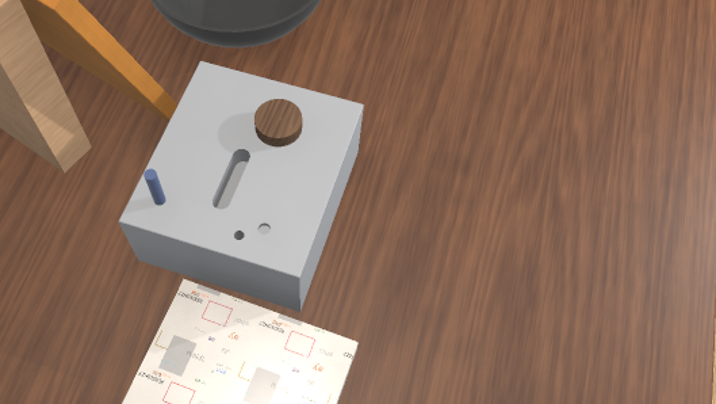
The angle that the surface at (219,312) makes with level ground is 0 deg.
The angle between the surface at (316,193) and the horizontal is 0 deg.
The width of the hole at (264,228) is 0.8 centimeters.
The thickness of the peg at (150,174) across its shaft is 0.8 centimeters.
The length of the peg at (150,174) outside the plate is 3.2 centimeters.
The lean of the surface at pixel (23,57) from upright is 0 deg.
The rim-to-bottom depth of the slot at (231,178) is 1.6 centimeters.
